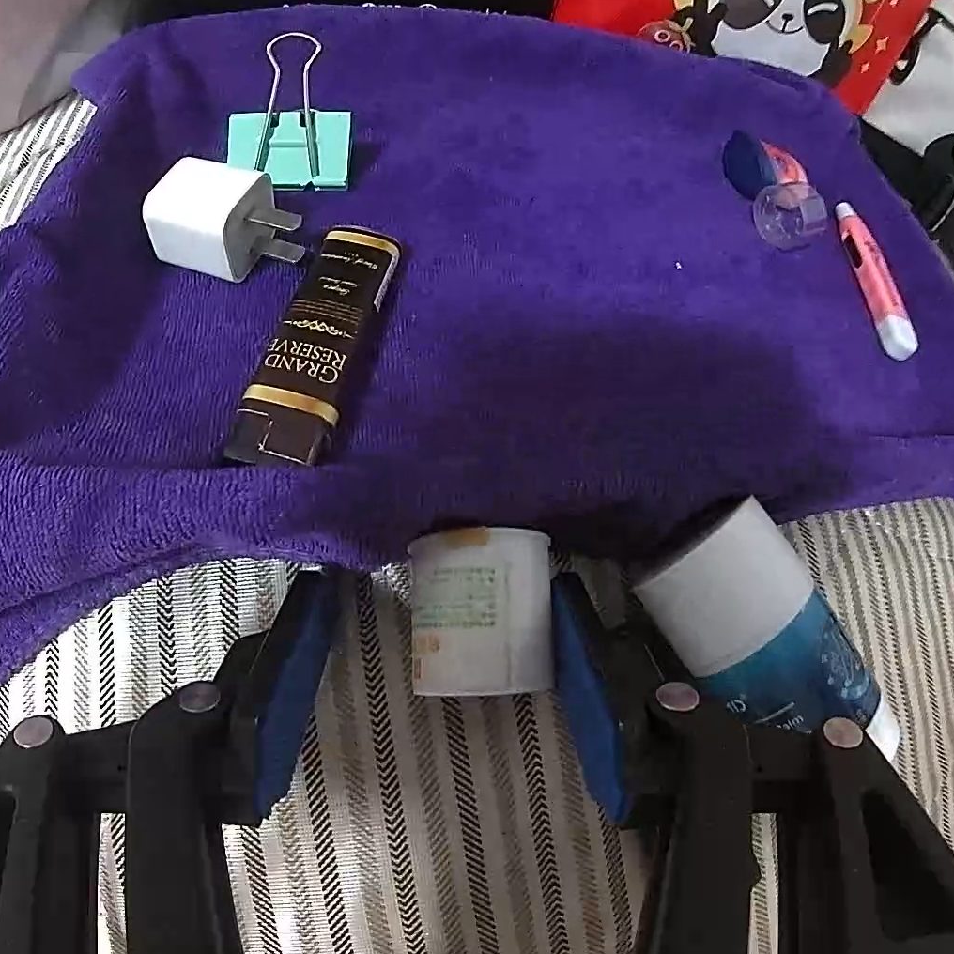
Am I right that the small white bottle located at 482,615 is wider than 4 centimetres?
No.

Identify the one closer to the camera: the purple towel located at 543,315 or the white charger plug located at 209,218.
I'd say the white charger plug.

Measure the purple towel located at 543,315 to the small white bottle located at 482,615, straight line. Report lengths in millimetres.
~94 millimetres

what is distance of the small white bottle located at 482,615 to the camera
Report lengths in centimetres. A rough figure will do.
Somewhere near 10 centimetres.

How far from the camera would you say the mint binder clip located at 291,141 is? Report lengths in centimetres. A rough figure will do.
Somewhere near 17 centimetres.

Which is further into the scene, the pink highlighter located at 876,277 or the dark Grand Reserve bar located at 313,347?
The pink highlighter lies farther out.

